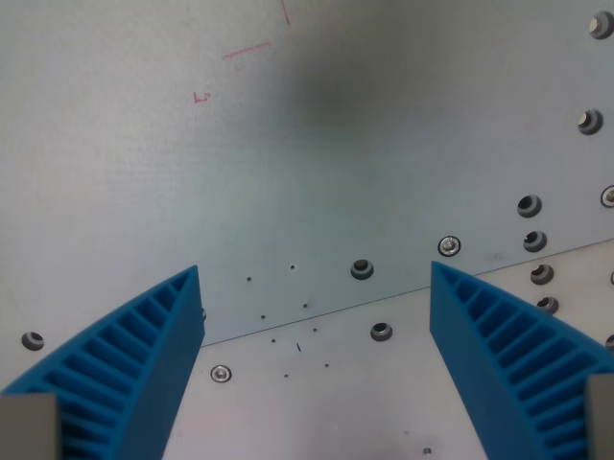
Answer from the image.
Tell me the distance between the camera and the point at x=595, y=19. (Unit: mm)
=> 435
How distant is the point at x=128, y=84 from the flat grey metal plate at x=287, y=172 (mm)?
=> 138
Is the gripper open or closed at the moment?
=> Open, with a wide gap
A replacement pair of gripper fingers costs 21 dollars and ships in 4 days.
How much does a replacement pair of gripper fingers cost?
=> 21 dollars
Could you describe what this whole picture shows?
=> Two ridged blue gripper fingers come in from the bottom corners over a flat, pale grey surface. The surface has a slanting seam, with scattered round holes and fasteners, small dark dots and a few pinkish-red marks near the top.
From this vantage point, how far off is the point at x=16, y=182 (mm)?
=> 476
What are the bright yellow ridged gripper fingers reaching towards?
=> The ridged gripper fingers are blue, not yellow, and they reach over a flat metal-looking surface with nothing between them.
